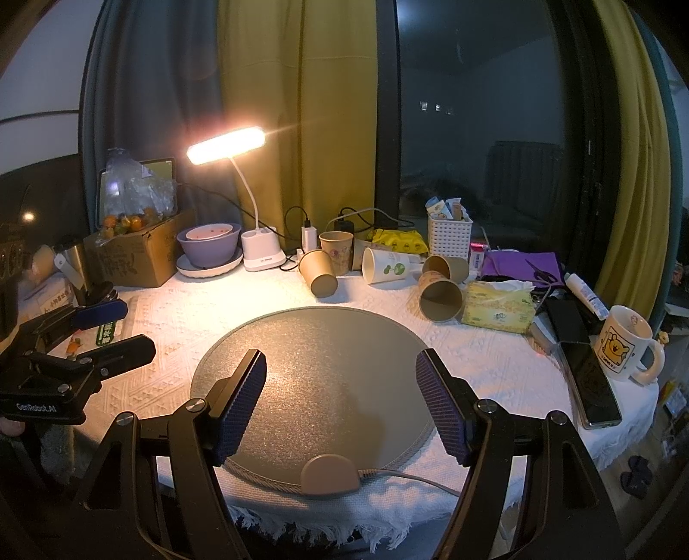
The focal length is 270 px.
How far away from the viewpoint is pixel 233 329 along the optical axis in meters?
0.391

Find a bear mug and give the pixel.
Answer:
[625, 345]

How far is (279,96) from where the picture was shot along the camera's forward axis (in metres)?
0.478

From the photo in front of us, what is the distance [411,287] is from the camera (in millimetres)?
511

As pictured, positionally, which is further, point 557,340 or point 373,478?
point 557,340

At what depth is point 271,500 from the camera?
0.159m

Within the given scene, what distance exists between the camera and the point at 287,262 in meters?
0.636

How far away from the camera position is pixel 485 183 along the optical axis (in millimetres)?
729

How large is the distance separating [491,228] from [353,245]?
563 mm

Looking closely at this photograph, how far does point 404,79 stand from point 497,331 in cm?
69.4

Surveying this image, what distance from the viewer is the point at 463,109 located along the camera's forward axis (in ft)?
2.026

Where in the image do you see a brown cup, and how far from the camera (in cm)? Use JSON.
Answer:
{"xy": [318, 272], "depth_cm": 47.4}

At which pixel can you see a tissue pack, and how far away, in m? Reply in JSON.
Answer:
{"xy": [500, 304], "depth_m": 0.355}

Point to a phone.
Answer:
[592,384]

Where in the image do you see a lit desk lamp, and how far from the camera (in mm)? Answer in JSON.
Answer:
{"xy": [226, 147], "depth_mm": 413}

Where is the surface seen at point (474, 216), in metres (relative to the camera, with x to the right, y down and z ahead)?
(0.436, -0.218, 0.772)

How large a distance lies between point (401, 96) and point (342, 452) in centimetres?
76.0

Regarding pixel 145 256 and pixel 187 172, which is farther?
pixel 187 172

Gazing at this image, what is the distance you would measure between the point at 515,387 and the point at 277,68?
73.6 centimetres

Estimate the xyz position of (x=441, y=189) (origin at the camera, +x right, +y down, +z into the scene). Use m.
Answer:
(0.301, -0.280, 0.720)

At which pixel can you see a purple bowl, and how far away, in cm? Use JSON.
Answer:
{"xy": [209, 246], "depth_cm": 54.4}

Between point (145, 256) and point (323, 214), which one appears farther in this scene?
point (323, 214)

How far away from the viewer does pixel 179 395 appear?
26.4cm
